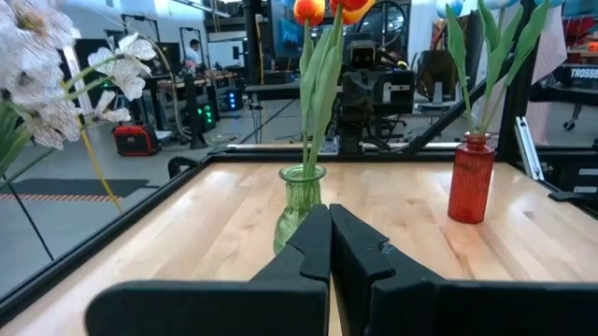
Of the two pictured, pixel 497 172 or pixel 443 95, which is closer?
pixel 497 172

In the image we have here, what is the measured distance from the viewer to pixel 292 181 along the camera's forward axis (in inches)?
12.05

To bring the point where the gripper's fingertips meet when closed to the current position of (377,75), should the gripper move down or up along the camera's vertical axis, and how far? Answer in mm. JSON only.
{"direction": "up", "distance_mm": 190}

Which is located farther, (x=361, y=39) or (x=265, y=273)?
(x=361, y=39)

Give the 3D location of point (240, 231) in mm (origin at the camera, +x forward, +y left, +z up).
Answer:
(471, 95, -94)

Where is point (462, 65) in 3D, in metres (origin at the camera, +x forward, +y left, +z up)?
(0.412, -0.222, 0.144)

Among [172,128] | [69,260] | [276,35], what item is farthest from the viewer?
[172,128]

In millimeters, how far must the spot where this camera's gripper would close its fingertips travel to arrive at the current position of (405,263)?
47

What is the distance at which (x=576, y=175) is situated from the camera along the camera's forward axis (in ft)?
2.254

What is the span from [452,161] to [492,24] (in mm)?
417

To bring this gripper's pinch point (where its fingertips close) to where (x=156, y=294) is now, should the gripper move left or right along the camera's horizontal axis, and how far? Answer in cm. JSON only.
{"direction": "left", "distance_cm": 2.7}

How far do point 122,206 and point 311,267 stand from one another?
2897 mm

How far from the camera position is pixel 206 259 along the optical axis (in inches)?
16.00

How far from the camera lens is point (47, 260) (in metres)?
1.845

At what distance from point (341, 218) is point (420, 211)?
45.6 centimetres

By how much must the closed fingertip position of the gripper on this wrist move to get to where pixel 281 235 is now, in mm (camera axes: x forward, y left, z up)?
(221, 32, -52)

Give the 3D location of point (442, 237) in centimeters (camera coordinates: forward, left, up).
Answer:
(42.8, -20.0, -9.5)

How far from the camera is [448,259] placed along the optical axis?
38.2 cm

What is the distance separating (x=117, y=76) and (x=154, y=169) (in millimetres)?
3536

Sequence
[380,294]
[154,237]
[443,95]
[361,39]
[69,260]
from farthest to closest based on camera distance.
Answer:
1. [443,95]
2. [361,39]
3. [154,237]
4. [69,260]
5. [380,294]

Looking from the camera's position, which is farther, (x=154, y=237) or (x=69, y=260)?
(x=154, y=237)

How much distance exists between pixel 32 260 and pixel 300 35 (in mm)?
2093

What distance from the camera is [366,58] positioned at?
56.8 cm

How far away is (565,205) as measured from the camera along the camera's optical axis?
49.6 cm

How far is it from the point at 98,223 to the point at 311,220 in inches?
105.76

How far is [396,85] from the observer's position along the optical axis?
56.7 centimetres

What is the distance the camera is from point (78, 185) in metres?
3.011
